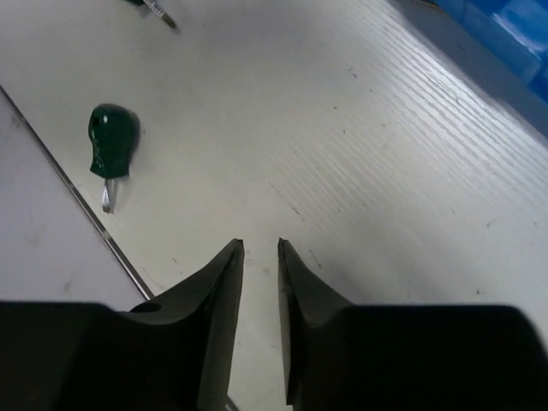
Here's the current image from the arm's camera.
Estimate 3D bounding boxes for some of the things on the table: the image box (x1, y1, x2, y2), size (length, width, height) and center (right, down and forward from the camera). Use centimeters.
1. green screwdriver: [88, 104, 139, 213], [9.6, 2.5, 3.2], [-13.8, -3.6, 28.3] cm

